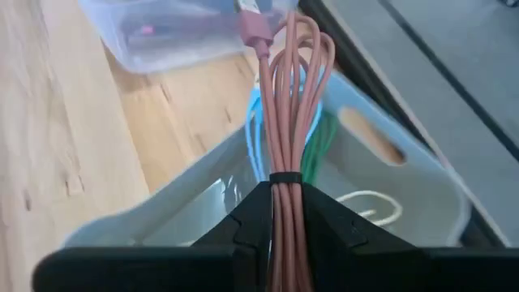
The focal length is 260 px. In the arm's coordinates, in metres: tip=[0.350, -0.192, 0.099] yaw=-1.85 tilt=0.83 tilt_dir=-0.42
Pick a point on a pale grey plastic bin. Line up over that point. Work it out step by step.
Pale grey plastic bin: at (166, 222)
Where the gripper would land: (285, 191)
Error right in the picture ≈ -0.065 m
Error up in the picture ≈ 0.004 m
Picture right, in the arm's axes = (cos(yaw), sin(yaw)) = (cos(-1.85), sin(-1.85)) = (-0.276, -0.961)
Picture up, in the arm's axes = (-sin(yaw), cos(yaw)) = (0.961, -0.276)
Move = error right × picture right + error up × picture up = -0.065 × (-0.276, -0.961) + 0.004 × (0.961, -0.276) = (0.022, 0.061) m
New position = tip + move = (0.350, -0.192) + (0.022, 0.061) = (0.372, -0.131) m
Length of the move = √(0.022² + 0.061²) = 0.065 m
Lined up already (within 0.02 m)? 0.065 ≥ 0.02, so no
